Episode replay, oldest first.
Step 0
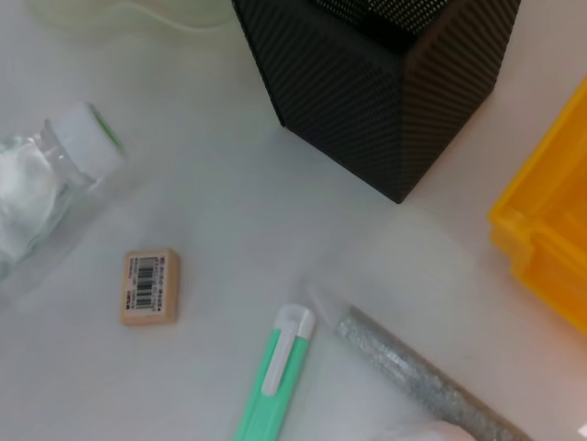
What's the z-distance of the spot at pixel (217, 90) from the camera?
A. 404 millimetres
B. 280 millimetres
B.
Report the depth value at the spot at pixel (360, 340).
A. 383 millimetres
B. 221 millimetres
B.
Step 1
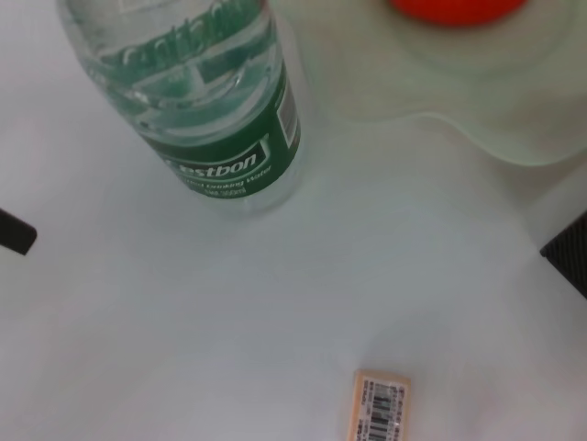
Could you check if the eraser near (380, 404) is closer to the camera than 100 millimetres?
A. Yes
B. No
B.
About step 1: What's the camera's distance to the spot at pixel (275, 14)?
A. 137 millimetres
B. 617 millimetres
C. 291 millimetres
C.
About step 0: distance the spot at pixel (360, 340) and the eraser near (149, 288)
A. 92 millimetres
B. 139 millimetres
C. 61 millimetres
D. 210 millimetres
A.
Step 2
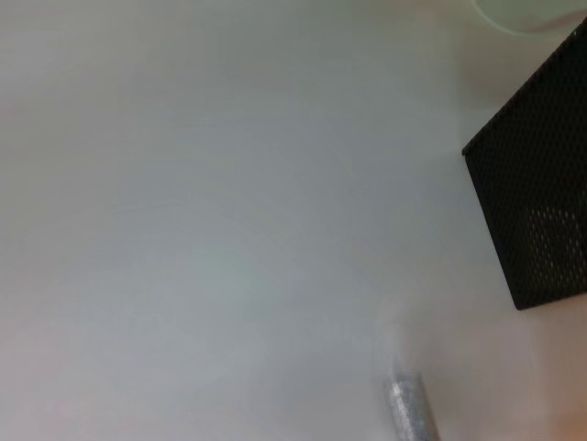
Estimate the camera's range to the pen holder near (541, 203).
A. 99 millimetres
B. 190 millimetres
B.
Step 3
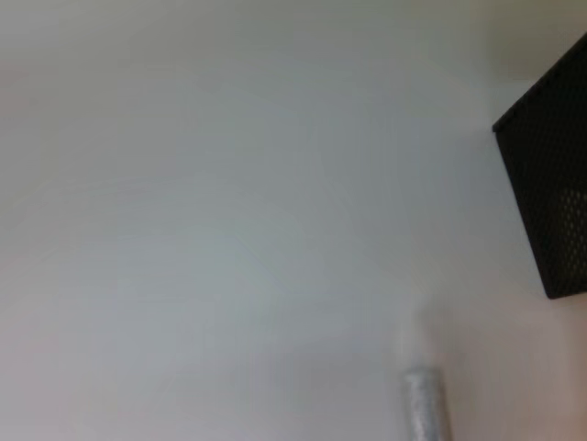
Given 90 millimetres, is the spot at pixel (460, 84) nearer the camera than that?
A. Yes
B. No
B.
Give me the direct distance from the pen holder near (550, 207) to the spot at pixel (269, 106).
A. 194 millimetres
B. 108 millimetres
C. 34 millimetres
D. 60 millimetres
B.
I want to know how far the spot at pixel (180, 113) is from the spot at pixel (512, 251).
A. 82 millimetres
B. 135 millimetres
B.
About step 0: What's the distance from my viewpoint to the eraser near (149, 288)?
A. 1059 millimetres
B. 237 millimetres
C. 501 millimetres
B.
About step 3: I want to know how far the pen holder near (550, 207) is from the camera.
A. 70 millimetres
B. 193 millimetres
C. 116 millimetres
B.
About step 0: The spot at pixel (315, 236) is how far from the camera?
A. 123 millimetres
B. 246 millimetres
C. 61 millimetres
B.
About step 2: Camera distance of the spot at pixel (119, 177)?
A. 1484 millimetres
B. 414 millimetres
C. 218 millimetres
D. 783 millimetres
C.
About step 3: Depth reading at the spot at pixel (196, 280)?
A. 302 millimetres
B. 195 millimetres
B.
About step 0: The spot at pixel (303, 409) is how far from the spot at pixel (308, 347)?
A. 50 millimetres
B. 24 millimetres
B.
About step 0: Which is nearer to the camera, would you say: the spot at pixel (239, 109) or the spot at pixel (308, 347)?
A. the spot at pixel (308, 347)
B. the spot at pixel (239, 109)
A.
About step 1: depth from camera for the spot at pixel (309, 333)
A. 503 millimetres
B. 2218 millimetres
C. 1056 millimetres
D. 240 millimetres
D.
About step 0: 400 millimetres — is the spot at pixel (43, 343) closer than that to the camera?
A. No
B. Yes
B.
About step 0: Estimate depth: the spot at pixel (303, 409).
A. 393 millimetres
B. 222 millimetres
B.
